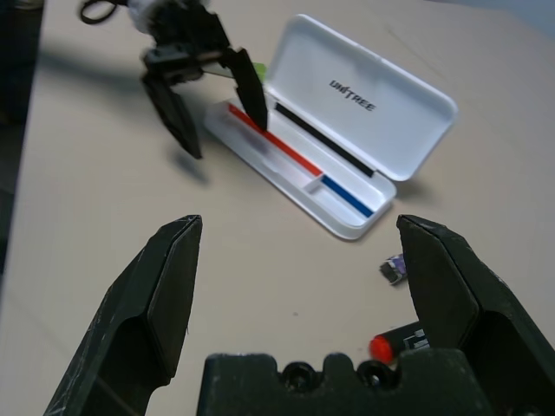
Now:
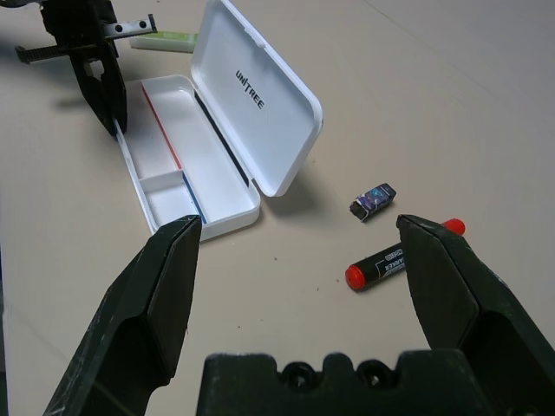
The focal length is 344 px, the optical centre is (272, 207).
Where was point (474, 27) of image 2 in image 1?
[522, 90]
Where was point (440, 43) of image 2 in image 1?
[486, 102]
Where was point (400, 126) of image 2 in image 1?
[439, 184]
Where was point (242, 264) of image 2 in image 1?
[255, 316]
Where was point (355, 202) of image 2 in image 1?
[386, 263]
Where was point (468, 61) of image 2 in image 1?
[514, 125]
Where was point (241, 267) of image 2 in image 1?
[254, 319]
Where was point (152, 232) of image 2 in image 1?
hidden
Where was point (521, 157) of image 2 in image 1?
out of view
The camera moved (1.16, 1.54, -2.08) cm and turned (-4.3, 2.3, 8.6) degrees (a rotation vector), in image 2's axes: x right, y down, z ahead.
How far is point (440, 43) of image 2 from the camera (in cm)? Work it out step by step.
Same point in image 1: (486, 102)
Lens distortion: small
Without the rotation = (486, 102) rotated by (4.3, -2.3, -8.6) degrees = (453, 46)
Parallax in x = 453 - 440 = 13 px
Pixels from centre = 453 - 272 = 181 px
Depth = (focal length × move right - pixels from centre × move ahead) / parallax = (344 × 1.16 - 181 × (-2.08)) / 13 = (399.04 - (-376.48)) / 13 = 775.52 / 13 = 59.7 cm
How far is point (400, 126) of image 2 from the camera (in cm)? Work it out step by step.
Same point in image 1: (439, 184)
Lens distortion: small
Without the rotation = (439, 184) rotated by (4.3, -2.3, -8.6) degrees = (417, 135)
Parallax in x = 417 - 400 = 17 px
Pixels from centre = 417 - 272 = 145 px
Depth = (focal length × move right - pixels from centre × move ahead) / parallax = (344 × 1.16 - 145 × (-2.08)) / 17 = (399.04 - (-301.6)) / 17 = 700.64 / 17 = 41.2 cm
